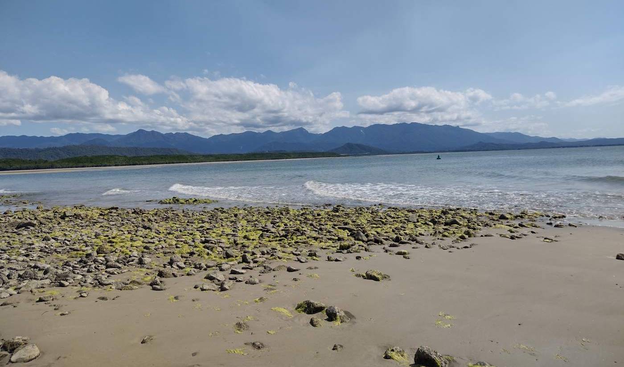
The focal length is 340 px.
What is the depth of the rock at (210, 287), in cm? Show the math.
Edge pixels: (199, 286), (218, 287)
Real size: about 38.0 cm
Size in pixels = sqrt((218 - 199)^2 + (287 - 286)^2) = 19 px
Depth = focal length * real size / size in pixels = 340 * 38.0 / 19 = 680.0 cm
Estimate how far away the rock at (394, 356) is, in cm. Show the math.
Edge pixels: (383, 353), (408, 359)
Real size: about 32.9 cm
Size in pixels = sqrt((408 - 383)^2 + (359 - 353)^2) = 26 px
Depth = focal length * real size / size in pixels = 340 * 32.9 / 26 = 430.2 cm
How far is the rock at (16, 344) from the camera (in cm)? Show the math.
Edge pixels: (0, 348), (28, 340)
Real size: about 40.7 cm
Size in pixels = sqrt((28 - 0)^2 + (348 - 340)^2) = 29 px
Depth = focal length * real size / size in pixels = 340 * 40.7 / 29 = 477.2 cm
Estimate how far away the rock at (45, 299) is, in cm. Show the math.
Edge pixels: (36, 299), (53, 298)
Real size: about 31.6 cm
Size in pixels = sqrt((53 - 36)^2 + (299 - 298)^2) = 17 px
Depth = focal length * real size / size in pixels = 340 * 31.6 / 17 = 632.0 cm
